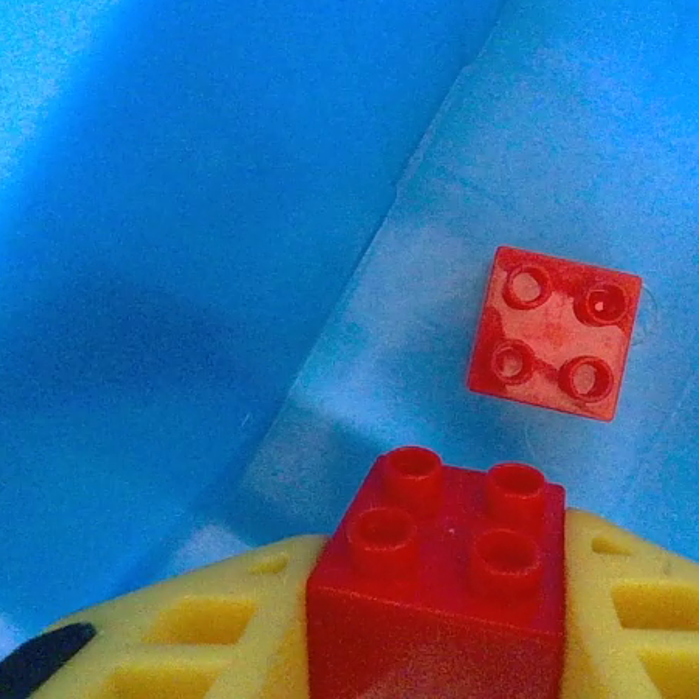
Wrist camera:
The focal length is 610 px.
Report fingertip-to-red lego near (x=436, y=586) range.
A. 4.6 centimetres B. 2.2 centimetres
B. 2.2 centimetres
